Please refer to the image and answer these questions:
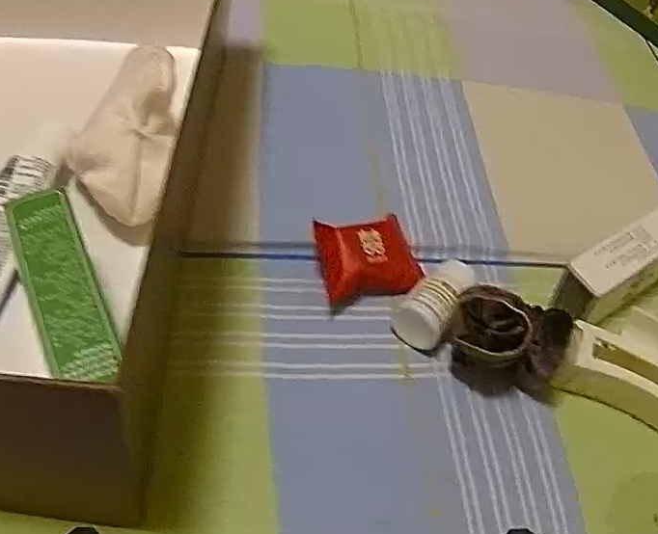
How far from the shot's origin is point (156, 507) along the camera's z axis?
0.284 meters

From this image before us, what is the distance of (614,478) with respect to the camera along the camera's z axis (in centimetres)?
33.0

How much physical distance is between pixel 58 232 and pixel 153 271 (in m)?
0.081

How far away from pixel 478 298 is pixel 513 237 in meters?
0.101

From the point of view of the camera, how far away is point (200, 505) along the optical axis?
0.946ft

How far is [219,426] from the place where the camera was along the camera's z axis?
31.4cm

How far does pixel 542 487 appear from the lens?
32.1 centimetres

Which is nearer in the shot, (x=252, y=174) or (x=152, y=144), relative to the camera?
(x=152, y=144)

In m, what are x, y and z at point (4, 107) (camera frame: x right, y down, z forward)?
(-0.206, -0.108, 0.422)

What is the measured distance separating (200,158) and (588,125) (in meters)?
0.298

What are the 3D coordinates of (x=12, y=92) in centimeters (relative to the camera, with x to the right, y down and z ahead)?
(-20.6, -12.1, 43.3)

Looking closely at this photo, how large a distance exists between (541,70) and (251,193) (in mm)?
287

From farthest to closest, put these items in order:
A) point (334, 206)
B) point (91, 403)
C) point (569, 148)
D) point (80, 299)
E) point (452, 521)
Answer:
point (569, 148) > point (334, 206) > point (452, 521) > point (80, 299) > point (91, 403)

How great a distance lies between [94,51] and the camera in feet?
1.540

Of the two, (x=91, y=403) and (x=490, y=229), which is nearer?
(x=91, y=403)

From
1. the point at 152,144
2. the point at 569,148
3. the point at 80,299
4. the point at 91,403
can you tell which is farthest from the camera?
the point at 569,148

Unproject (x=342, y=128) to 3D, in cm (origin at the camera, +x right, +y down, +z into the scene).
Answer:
(0.9, -9.0, 46.1)

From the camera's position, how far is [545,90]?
0.537 meters

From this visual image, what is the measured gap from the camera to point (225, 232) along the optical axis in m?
0.388

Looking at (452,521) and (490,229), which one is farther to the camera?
(490,229)

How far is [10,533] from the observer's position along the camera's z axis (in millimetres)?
262

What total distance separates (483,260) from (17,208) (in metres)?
0.253

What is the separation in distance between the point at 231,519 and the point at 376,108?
0.297 m
